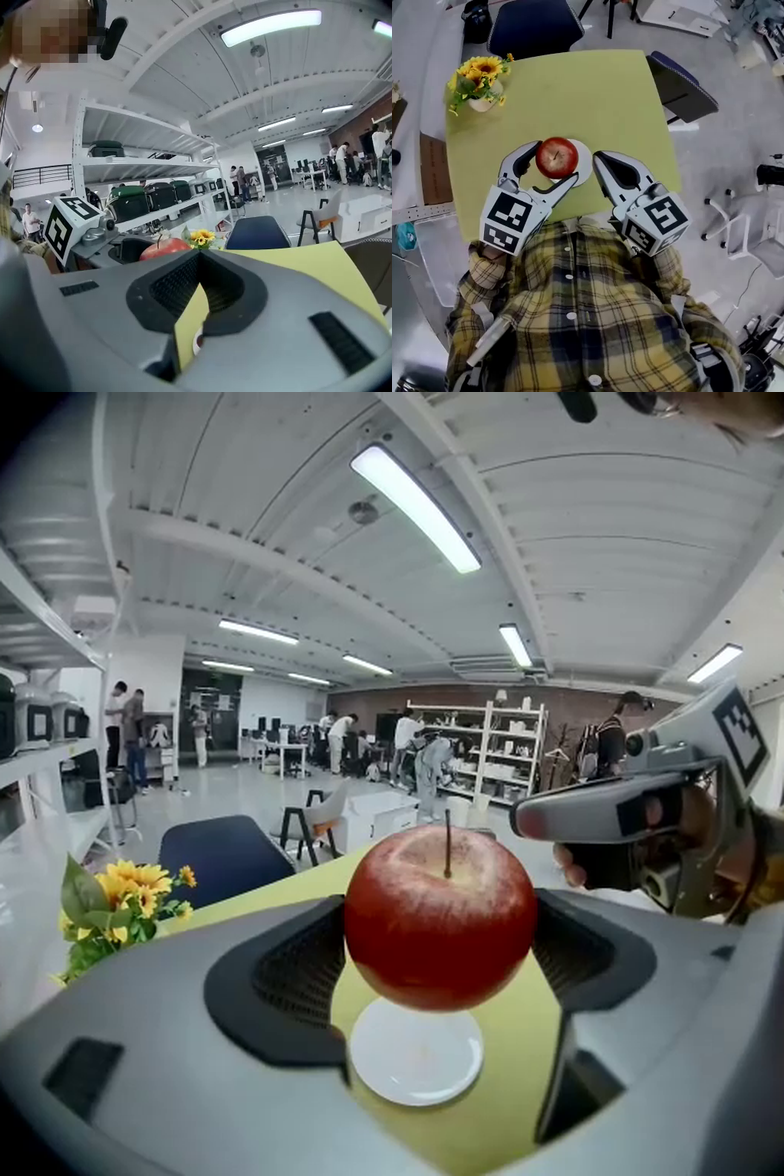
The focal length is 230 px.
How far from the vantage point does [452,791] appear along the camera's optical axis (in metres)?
4.671

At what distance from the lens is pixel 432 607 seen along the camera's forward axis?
8.551ft

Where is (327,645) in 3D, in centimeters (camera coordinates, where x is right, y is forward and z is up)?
(-142.0, 440.0, 283.8)

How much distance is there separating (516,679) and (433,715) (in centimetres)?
194.0

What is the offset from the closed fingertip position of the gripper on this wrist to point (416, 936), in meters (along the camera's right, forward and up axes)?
(-0.022, -0.050, 0.011)

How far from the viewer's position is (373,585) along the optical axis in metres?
2.320

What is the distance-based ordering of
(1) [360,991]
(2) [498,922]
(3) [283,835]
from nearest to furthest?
(2) [498,922]
(1) [360,991]
(3) [283,835]

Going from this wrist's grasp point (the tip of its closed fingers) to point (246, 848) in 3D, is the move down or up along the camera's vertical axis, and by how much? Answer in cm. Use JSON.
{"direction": "down", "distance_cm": 14.8}

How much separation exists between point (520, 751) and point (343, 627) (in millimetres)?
3821

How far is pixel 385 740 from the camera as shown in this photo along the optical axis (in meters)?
5.594

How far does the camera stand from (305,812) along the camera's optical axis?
141.9cm

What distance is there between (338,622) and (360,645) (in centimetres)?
96.2

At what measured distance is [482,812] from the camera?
3829 millimetres

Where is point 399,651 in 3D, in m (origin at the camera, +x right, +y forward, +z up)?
(0.102, 4.329, 2.682)

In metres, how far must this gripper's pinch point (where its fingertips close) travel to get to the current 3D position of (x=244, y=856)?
0.756

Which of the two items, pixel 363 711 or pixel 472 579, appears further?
pixel 363 711

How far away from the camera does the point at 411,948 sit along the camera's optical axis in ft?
0.187

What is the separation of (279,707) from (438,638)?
4939 millimetres

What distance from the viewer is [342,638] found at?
4.076m

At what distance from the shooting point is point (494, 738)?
162.06 inches

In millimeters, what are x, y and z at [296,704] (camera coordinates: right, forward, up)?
(-2857, 6573, 2292)

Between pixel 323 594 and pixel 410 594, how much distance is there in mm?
1049

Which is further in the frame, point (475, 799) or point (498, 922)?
point (475, 799)

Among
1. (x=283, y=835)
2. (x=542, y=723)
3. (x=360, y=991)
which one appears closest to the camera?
(x=360, y=991)

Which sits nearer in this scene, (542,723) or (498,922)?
(498,922)

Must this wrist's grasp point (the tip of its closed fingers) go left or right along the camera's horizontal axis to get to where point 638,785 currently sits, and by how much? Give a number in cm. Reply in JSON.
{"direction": "right", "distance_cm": 10.3}

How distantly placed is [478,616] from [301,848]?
3489 mm
